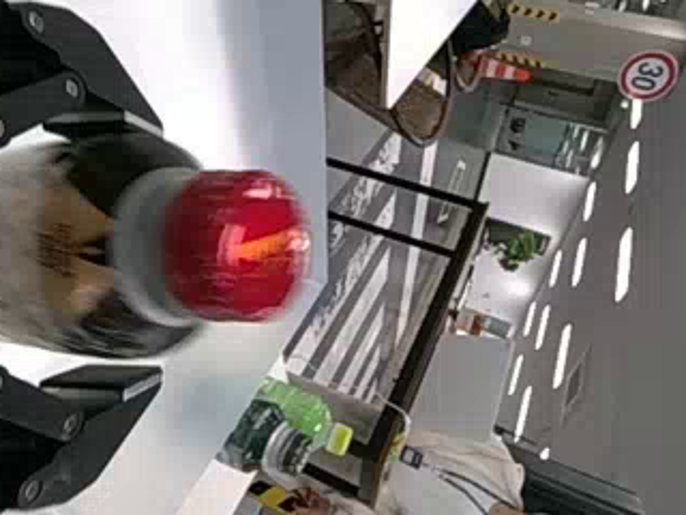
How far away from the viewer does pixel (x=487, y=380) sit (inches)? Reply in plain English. 53.8 in.
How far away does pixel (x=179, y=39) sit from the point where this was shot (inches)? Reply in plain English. The depth is 11.4 in.
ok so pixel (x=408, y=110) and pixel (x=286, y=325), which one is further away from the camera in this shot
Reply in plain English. Pixel (x=408, y=110), it's more distant.
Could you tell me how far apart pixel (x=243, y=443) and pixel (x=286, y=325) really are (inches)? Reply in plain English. They're about 4.4 in apart.
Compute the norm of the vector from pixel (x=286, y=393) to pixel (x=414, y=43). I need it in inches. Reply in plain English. It comes to 36.8 in.
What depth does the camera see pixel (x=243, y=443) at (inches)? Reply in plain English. Pixel (x=243, y=443) sits about 16.1 in away.
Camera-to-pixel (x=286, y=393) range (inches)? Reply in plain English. Somewhere near 20.3 in.
